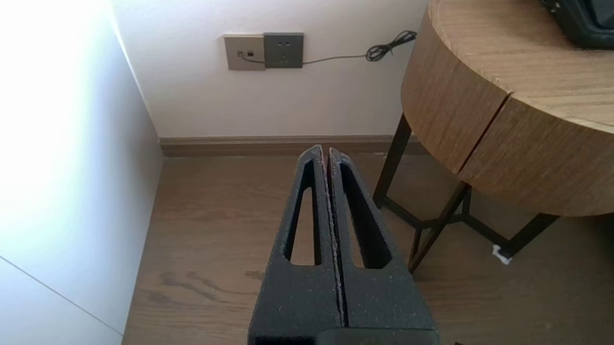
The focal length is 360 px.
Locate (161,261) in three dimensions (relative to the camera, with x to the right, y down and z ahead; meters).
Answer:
(-0.383, 0.234, 0.918)

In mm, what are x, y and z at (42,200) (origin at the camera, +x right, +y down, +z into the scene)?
(-403, 43, 522)

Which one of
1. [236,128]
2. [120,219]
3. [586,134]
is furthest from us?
[236,128]

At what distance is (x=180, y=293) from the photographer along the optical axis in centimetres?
86.7

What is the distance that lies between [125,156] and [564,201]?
33.23 inches

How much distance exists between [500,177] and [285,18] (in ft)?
1.723

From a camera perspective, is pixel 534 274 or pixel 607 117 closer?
pixel 607 117

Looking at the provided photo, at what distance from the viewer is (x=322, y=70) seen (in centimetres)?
86.7

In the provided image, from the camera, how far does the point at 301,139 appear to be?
1079mm

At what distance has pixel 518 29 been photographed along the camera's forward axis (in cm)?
50.0

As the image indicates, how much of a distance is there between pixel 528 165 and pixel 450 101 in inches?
4.80

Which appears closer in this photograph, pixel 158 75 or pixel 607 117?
pixel 607 117

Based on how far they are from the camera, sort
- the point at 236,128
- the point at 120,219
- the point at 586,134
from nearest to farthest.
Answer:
1. the point at 586,134
2. the point at 120,219
3. the point at 236,128

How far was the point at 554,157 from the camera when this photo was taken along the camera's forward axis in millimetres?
410

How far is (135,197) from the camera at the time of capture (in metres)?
0.887

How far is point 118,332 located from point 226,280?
0.868 feet

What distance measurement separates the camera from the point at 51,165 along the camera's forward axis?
0.544 m

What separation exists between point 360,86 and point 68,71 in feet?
2.098

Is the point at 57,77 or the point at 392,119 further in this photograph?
the point at 392,119

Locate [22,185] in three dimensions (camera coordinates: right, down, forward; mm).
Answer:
(-398, 18, 478)

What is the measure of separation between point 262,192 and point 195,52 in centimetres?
43.6

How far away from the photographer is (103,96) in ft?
2.315

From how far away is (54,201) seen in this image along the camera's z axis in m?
0.556
